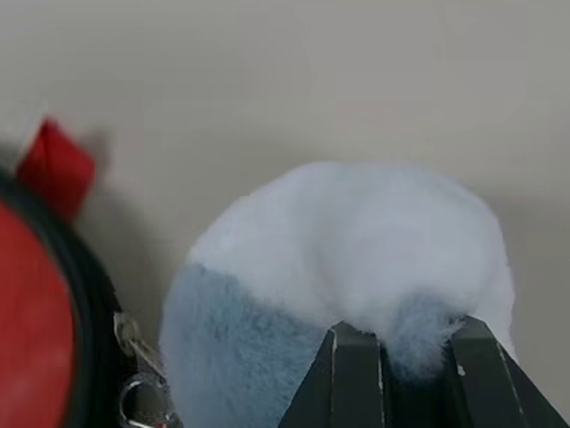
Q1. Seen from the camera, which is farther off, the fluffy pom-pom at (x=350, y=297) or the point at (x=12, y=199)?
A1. the point at (x=12, y=199)

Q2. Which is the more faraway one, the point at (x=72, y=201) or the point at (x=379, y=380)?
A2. the point at (x=72, y=201)

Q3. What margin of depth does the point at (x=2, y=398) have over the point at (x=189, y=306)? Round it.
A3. 5 cm

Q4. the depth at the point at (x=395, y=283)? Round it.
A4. 9 cm

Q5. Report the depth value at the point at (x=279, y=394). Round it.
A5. 9 cm

